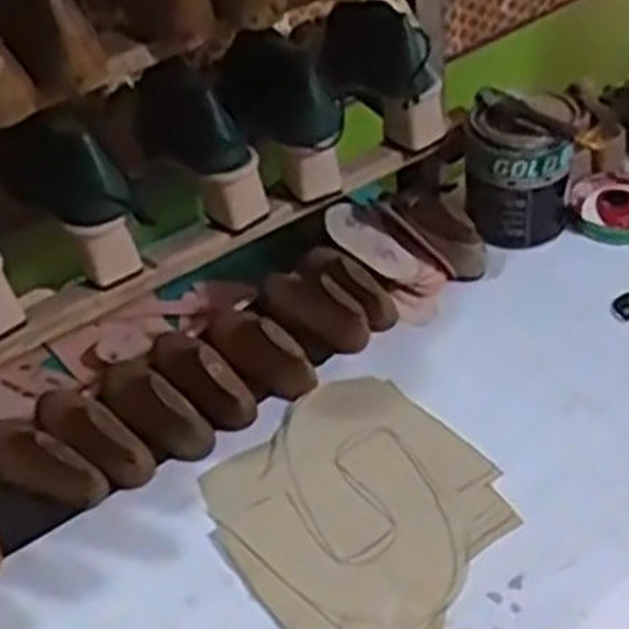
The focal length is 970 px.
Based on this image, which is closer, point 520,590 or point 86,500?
point 520,590

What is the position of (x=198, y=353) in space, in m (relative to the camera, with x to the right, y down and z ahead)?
(-0.101, 0.036, 0.873)

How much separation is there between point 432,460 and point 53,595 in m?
0.325

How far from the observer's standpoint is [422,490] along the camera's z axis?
0.795 m

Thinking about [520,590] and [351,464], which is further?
[351,464]

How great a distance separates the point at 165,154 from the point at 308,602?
0.457 meters

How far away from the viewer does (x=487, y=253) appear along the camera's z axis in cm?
99.0

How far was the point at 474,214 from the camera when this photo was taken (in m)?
1.010

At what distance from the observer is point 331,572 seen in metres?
0.748

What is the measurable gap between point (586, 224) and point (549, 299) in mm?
119

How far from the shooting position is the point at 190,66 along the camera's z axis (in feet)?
2.881

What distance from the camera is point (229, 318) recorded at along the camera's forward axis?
3.102 ft

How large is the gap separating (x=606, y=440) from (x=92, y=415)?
447 millimetres

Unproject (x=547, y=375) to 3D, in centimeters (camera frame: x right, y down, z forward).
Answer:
(21.7, 5.6, 88.4)

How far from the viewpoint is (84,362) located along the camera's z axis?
1143mm

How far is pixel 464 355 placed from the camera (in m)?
0.907

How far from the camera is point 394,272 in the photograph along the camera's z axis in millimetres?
970

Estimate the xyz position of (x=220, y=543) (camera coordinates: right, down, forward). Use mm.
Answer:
(-76, 186, 785)

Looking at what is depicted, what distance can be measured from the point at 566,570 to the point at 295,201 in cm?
42.6

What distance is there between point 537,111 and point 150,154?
38.5 centimetres
